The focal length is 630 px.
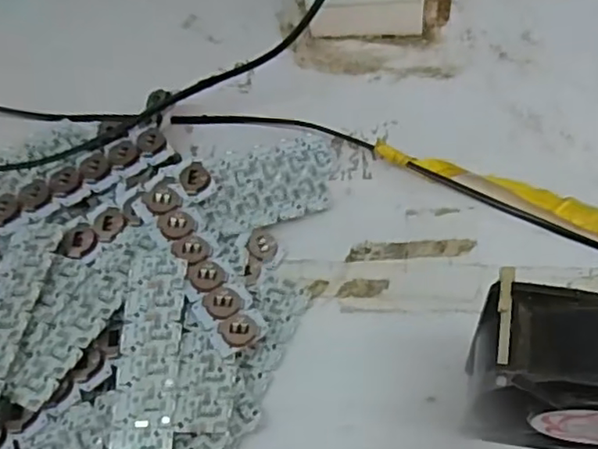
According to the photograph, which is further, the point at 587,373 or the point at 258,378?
the point at 258,378

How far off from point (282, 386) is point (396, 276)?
9.4 cm

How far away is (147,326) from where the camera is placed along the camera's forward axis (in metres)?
0.344

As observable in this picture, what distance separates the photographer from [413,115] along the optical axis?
44.3cm

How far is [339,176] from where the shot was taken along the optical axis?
42.0 centimetres

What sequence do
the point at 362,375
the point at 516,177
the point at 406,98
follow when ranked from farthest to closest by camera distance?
1. the point at 406,98
2. the point at 516,177
3. the point at 362,375

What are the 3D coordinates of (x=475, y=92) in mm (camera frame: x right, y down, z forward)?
(129, -96, 445)

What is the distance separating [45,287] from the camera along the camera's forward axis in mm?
361

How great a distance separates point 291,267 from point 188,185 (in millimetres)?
78

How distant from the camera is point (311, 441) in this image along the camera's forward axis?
33.7 cm

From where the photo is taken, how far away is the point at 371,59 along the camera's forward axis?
474 millimetres

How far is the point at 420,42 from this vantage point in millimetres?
475

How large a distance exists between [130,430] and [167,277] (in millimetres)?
81

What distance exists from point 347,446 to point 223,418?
2.65 inches

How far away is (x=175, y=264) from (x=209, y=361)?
5.7 cm

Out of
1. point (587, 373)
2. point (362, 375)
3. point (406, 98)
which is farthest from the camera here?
point (406, 98)

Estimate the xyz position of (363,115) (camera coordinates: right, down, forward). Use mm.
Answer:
(48, -77, 448)

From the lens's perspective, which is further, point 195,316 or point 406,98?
point 406,98

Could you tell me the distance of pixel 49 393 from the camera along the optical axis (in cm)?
33.5

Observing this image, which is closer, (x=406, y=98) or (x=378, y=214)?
(x=378, y=214)

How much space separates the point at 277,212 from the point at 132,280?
0.096 meters

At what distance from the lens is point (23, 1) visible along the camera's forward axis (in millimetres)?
551

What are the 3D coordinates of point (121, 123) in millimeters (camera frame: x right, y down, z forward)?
(-112, -64, 433)
